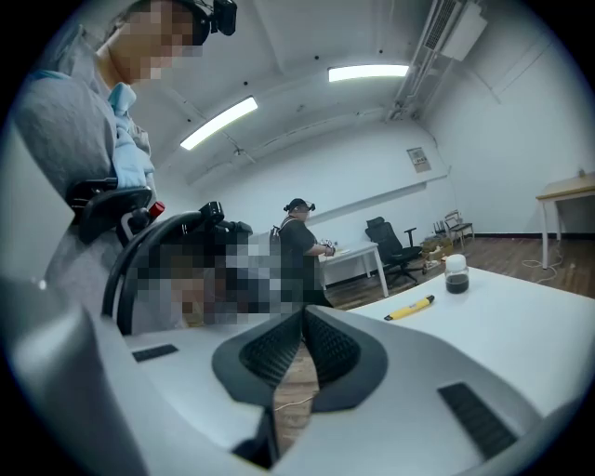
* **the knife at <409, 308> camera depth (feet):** 1.0
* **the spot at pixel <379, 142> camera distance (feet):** 7.5
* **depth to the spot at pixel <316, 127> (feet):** 7.5
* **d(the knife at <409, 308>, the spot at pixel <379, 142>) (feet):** 10.2
